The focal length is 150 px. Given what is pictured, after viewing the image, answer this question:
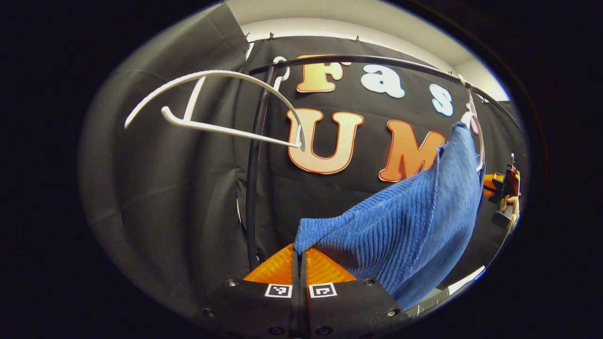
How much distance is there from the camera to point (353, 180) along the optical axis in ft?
2.021

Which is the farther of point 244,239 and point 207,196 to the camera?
point 244,239

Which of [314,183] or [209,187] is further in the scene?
[314,183]

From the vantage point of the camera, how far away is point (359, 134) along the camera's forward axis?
57.1 centimetres

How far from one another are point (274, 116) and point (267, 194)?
46.3 cm

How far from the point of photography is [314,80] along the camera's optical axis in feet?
1.915

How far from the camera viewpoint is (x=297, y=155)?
66.4cm

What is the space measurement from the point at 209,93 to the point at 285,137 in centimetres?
41.4

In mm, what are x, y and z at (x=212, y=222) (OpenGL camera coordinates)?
(-353, -232, -494)

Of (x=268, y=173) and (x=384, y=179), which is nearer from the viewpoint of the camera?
(x=384, y=179)

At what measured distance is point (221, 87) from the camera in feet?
1.628

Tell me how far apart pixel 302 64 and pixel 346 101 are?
16.90 inches

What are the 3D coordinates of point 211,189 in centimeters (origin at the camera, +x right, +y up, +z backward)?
(-34.4, -8.1, -50.2)

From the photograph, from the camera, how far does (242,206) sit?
0.655 m

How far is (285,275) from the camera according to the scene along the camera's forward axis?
0.077 m

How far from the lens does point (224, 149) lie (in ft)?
1.875

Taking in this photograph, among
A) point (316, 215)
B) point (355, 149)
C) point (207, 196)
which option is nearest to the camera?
point (207, 196)

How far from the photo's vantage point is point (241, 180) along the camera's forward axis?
643 millimetres

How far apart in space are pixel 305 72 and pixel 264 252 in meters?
1.202

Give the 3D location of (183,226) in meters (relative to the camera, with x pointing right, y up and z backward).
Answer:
(-0.394, -0.210, -0.356)

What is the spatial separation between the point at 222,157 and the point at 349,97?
0.612 metres

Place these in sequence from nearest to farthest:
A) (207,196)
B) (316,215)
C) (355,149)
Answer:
(207,196)
(355,149)
(316,215)

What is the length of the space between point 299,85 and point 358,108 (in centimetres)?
29.6
